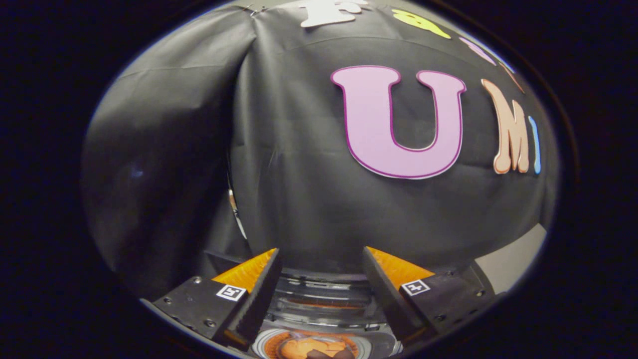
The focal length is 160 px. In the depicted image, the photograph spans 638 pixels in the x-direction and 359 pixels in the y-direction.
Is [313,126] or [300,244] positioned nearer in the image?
[313,126]

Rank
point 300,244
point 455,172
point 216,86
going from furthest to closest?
point 300,244
point 455,172
point 216,86

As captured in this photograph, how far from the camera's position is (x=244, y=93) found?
263mm

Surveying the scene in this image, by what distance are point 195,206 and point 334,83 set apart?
41.7cm

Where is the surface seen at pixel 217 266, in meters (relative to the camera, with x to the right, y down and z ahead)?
(-0.161, 0.141, 0.181)

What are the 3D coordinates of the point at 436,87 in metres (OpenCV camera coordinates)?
(0.242, -0.240, 0.217)

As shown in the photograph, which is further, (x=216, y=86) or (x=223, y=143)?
(x=223, y=143)

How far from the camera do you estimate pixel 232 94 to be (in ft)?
0.824

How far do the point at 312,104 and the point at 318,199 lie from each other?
0.257 metres

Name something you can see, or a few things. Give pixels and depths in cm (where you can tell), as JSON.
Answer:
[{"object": "clear lid", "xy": [324, 299]}, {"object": "black cloth wall", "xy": [299, 174], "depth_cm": 38.1}, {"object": "thin metal pole", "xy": [234, 204], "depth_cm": 35.1}]

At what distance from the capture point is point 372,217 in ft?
1.217

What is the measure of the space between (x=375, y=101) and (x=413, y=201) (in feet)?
0.884

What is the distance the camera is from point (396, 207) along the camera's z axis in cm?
35.2

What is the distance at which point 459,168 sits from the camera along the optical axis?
0.273 m

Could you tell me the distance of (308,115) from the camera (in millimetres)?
342

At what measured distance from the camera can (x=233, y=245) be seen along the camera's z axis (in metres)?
0.338

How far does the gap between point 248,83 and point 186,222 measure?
0.351 meters

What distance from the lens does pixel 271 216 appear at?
1.205 ft
